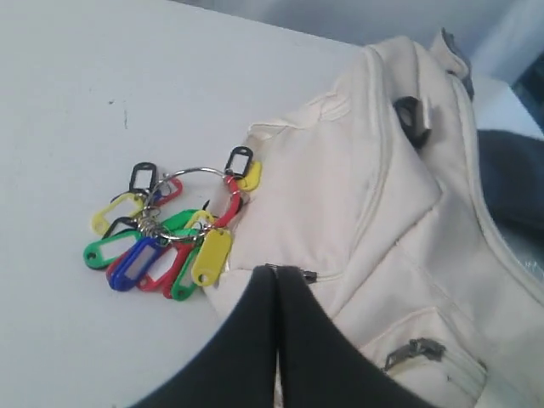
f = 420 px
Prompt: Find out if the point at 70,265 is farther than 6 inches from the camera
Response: Yes

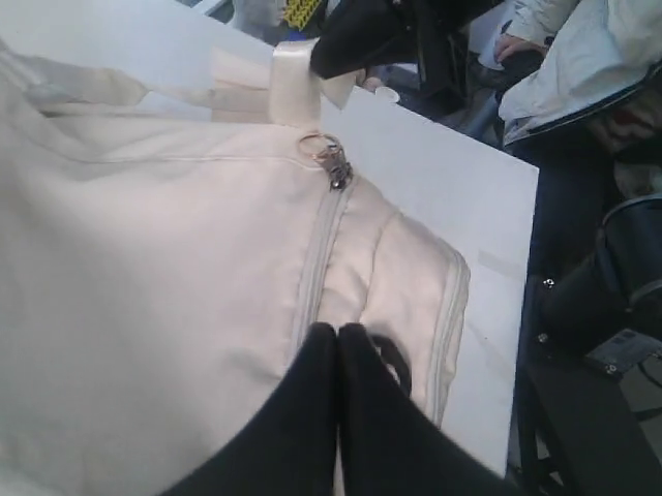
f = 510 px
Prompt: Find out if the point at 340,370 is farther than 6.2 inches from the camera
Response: No

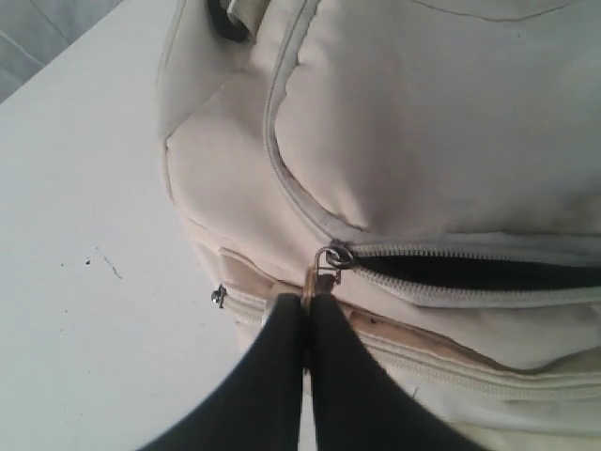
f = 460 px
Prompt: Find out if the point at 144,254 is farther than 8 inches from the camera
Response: Yes

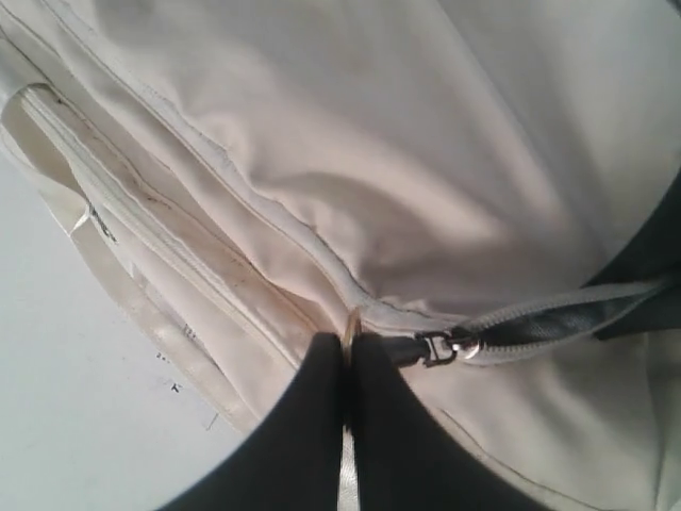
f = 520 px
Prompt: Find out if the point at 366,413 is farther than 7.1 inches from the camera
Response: No

